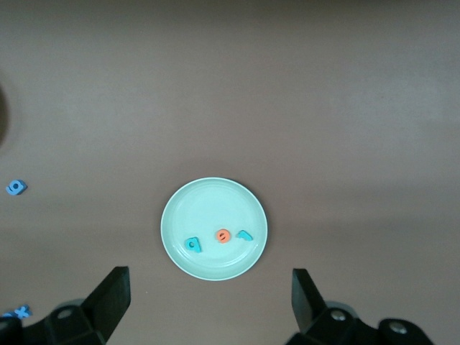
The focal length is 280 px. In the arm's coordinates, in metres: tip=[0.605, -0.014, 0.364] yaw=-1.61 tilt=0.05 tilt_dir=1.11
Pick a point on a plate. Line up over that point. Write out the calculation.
Plate: at (214, 229)
Spot straight below the gripper: (233, 187)
Offset right in the picture ≈ -0.038 m
Offset up in the picture ≈ -0.082 m
Picture right, in the arm's axes = (cos(yaw), sin(yaw)) = (cos(-1.61), sin(-1.61)) = (-0.039, -0.999)
Picture up, in the arm's axes = (-sin(yaw), cos(yaw)) = (0.999, -0.039)
Move = offset right * picture right + offset up * picture up = -0.038 * (-0.039, -0.999) + (-0.082) * (0.999, -0.039) = (-0.080, 0.041) m
Target = tip + move = (0.605, -0.014) + (-0.080, 0.041) = (0.525, 0.027) m
Distance to move = sqrt((-0.080)^2 + 0.041^2) = 0.090 m
Lined up already (within 0.02 m)? 0.090 >= 0.02, so no
